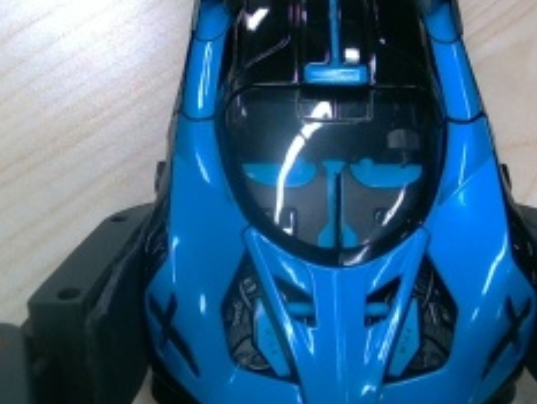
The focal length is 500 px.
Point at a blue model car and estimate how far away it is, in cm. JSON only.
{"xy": [339, 278], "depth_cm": 7.1}
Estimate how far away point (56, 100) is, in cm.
13.5
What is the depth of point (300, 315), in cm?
7.1
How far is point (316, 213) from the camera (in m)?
0.074
